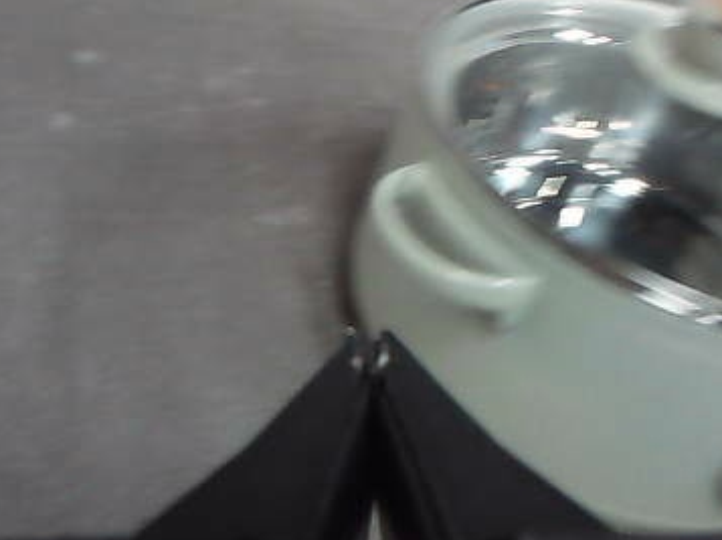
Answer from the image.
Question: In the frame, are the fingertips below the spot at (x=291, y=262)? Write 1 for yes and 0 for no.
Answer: 1

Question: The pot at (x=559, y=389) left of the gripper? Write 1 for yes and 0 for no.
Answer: 0

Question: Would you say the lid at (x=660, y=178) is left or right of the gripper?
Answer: right

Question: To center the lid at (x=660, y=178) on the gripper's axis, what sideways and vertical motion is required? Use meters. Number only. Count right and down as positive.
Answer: [0.158, 0.105]

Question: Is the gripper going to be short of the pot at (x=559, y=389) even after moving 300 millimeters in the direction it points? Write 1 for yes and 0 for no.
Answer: 0

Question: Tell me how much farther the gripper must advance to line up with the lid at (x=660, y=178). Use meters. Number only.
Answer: 0.357

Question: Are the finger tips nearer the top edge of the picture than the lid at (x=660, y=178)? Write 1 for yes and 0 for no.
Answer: 0

